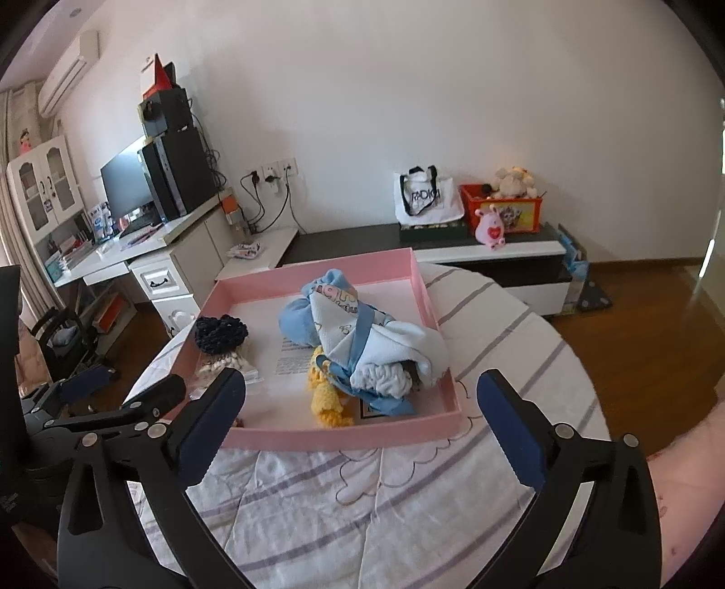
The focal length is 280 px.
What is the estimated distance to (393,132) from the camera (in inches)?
43.82

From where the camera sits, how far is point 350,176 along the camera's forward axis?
49.54 inches

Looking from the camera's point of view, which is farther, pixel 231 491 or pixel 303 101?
pixel 303 101

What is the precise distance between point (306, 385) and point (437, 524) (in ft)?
0.624

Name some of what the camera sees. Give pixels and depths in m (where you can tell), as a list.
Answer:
- yellow knit toy (329, 403): 0.210 m
- light blue fleece hat (295, 317): 0.302 m
- pale blue printed baby garment (385, 349): 0.192 m
- pink tray (435, 317)

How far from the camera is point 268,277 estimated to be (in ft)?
1.314

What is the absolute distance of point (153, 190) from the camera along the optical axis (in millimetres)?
972

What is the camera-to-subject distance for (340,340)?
0.728 feet

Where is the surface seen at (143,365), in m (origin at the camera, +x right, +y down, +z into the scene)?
(-1.498, 0.509, 1.466)

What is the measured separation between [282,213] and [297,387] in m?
1.273

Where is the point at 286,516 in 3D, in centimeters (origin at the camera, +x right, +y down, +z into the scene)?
(-6.1, 18.6, 17.1)

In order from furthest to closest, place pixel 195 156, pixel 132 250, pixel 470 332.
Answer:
1. pixel 195 156
2. pixel 132 250
3. pixel 470 332

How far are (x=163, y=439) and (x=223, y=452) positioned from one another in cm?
21.8

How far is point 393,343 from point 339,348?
0.156 feet

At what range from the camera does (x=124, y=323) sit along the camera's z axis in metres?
1.879

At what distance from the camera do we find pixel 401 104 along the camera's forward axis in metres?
1.029

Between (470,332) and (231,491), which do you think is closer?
(231,491)

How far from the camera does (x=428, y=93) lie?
0.980 meters
